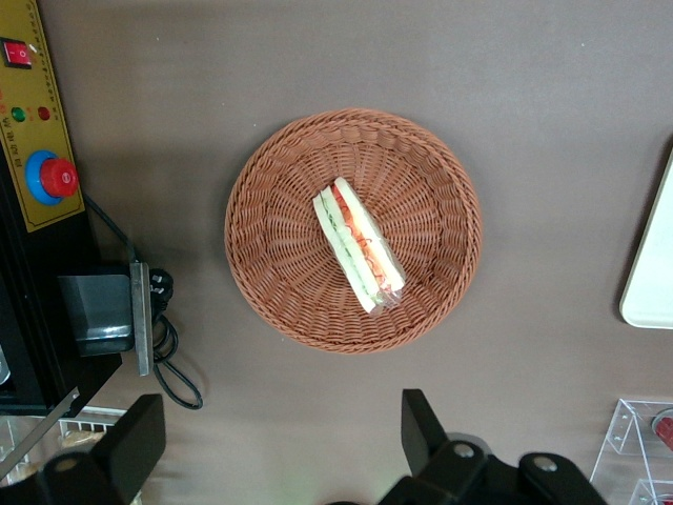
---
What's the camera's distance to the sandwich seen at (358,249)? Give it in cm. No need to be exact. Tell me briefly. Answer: 43 cm.
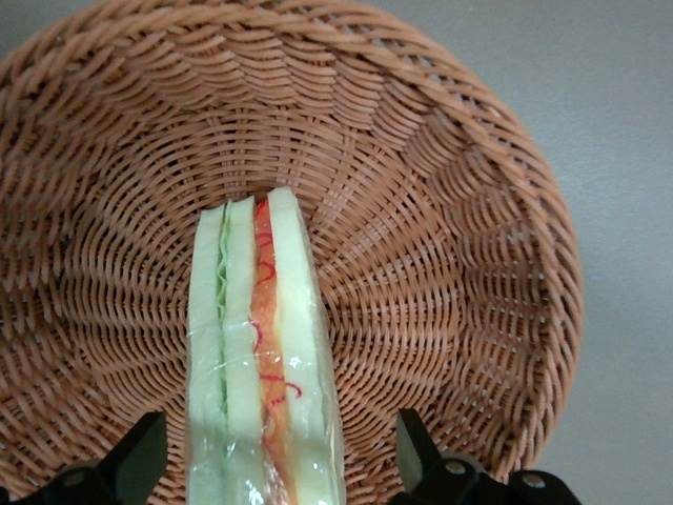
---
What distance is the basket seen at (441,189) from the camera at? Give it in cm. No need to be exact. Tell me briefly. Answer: Estimated at 19 cm.
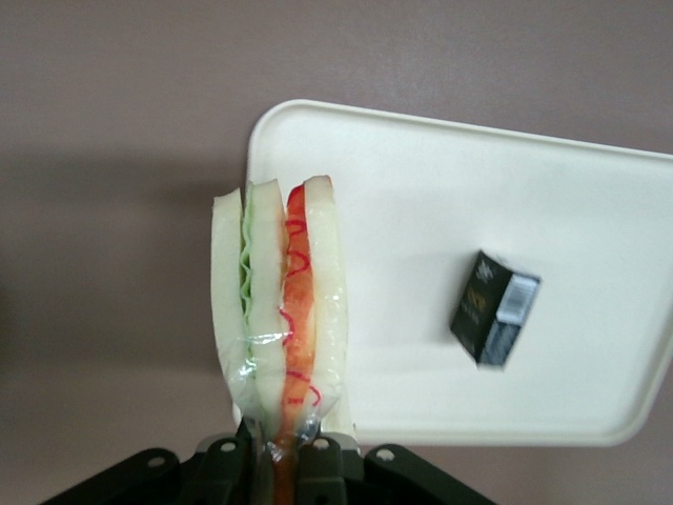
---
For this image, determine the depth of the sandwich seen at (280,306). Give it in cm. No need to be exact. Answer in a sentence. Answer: I'd say 14 cm.
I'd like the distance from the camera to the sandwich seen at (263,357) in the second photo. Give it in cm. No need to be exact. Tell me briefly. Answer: Looks like 15 cm.
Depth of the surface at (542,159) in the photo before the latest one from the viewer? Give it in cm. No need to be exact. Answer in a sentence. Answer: The depth is 16 cm.
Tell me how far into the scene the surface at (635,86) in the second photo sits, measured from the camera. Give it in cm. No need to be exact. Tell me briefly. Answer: 20 cm.
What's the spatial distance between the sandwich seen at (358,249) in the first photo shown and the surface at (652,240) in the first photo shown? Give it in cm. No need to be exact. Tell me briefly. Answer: Roughly 38 cm in a straight line.
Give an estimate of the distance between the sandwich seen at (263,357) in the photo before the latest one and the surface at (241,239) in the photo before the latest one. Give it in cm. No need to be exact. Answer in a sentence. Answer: It's about 5 cm.
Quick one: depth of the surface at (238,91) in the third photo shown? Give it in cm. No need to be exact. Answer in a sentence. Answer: The surface at (238,91) in the third photo shown sits about 27 cm away.
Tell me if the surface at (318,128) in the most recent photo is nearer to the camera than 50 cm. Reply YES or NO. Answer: YES.
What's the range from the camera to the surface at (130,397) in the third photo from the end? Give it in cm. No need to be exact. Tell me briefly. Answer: About 62 cm from the camera.
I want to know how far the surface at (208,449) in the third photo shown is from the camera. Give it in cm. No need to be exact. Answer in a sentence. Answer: Its depth is about 10 cm.
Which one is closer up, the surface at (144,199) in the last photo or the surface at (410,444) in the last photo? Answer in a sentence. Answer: It's the surface at (144,199) in the last photo.
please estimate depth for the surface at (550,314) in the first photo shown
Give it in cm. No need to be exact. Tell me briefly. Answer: Close to 55 cm.
